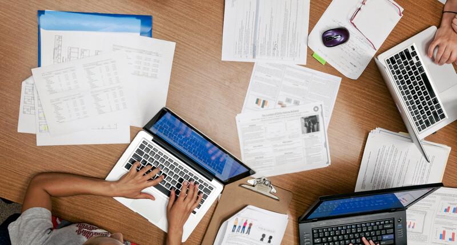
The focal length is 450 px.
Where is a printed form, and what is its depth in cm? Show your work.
Location: (73, 52)
Edges: (72, 31), (84, 143)
Size in the image = sqrt((84 - 72)^2 + (143 - 31)^2) = 113 px
Actual size ≈ 34.7 cm
Depth = focal length * actual size / size in the image = 450 * 34.7 / 113 = 138.2 cm
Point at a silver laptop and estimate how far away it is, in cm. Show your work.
Location: (177, 167)
Edges: (121, 158), (252, 174)
Size in the image = sqrt((252 - 121)^2 + (174 - 158)^2) = 132 px
Actual size ≈ 41.1 cm
Depth = focal length * actual size / size in the image = 450 * 41.1 / 132 = 140.1 cm
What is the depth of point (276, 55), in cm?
143.4
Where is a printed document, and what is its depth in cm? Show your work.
Location: (83, 92)
Edges: (41, 102), (125, 83)
Size in the image = sqrt((125 - 41)^2 + (102 - 83)^2) = 86 px
Actual size ≈ 26.9 cm
Depth = focal length * actual size / size in the image = 450 * 26.9 / 86 = 140.8 cm
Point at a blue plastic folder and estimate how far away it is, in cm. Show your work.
Location: (93, 23)
Edges: (39, 23), (152, 23)
Size in the image = 152 - 39 = 113 px
Actual size ≈ 34.8 cm
Depth = focal length * actual size / size in the image = 450 * 34.8 / 113 = 138.6 cm
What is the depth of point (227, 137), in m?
1.438
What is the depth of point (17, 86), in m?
1.399
